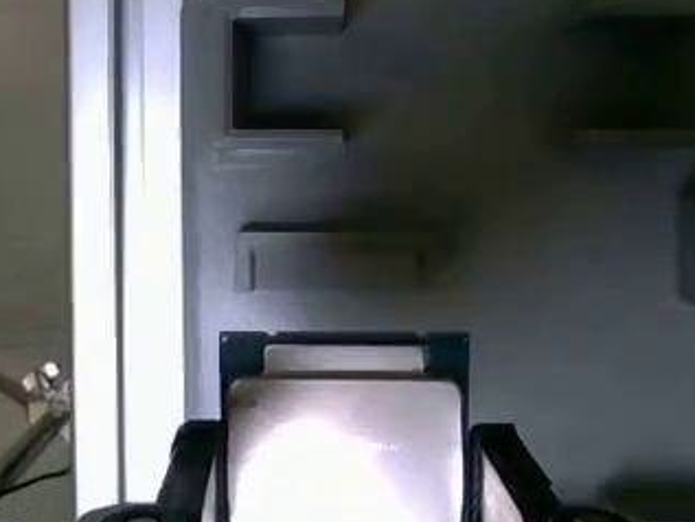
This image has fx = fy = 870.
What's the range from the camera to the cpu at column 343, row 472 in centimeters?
14.4cm, roughly.
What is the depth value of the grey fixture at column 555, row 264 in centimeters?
The depth is 25.4cm.
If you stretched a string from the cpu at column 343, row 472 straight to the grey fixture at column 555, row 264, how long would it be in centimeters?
12.9cm or so.
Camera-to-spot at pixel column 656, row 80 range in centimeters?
Depth: 24.5cm.
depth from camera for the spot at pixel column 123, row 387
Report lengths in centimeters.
26.3cm or so.
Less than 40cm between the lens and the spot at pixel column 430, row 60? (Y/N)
Y
